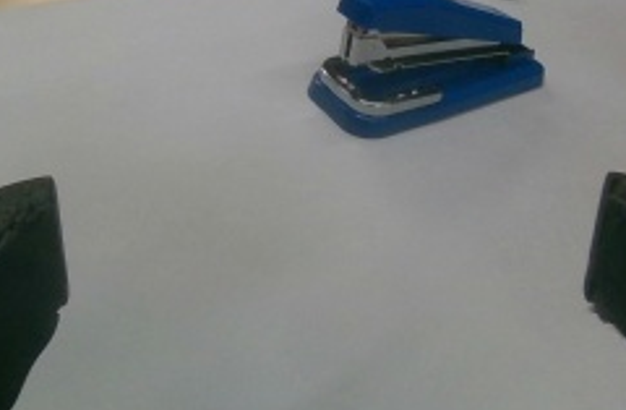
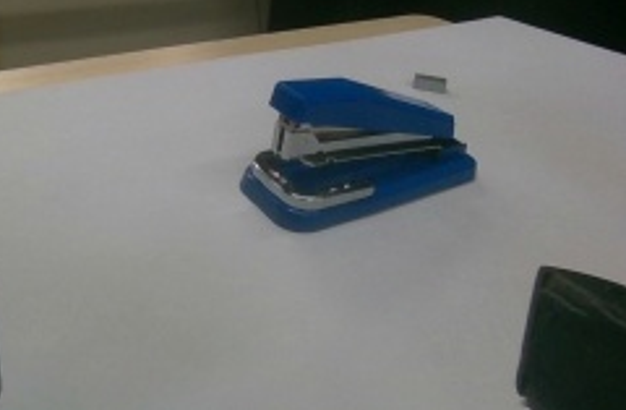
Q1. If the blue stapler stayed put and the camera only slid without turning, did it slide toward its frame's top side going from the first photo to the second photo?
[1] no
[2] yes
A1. 2

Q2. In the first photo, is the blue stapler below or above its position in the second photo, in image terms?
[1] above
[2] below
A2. 1

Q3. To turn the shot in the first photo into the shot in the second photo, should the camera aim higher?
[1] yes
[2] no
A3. 1

